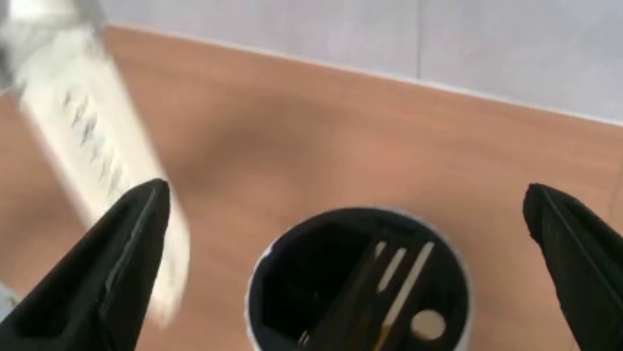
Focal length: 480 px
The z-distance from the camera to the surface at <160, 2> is 1002 mm.
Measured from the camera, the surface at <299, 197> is 660 mm away.
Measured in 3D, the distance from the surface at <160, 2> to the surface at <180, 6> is 58 mm.
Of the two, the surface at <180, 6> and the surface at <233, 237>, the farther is the surface at <180, 6>.
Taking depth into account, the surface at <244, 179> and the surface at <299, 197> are 99 mm apart.
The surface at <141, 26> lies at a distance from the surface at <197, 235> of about 657 mm.
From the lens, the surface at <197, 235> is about 637 mm away.
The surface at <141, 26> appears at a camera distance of 1093 mm.
